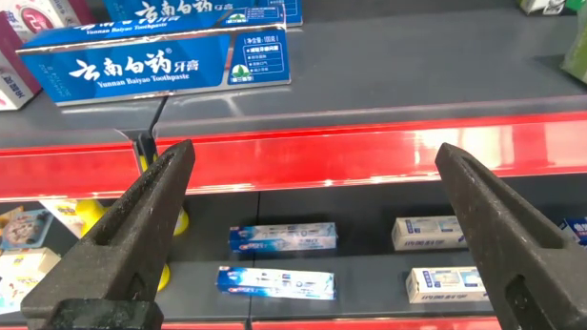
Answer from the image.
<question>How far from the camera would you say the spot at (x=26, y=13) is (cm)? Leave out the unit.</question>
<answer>27.4</answer>
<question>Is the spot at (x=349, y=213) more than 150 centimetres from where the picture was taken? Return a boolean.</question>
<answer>False</answer>
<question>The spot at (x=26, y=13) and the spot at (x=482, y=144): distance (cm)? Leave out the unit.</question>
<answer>38.9</answer>
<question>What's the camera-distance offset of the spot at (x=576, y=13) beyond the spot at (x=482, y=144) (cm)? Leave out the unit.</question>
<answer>8.0</answer>
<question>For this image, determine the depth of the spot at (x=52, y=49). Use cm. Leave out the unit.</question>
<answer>20.6</answer>
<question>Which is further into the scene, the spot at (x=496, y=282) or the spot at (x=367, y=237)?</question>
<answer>spot at (x=367, y=237)</answer>
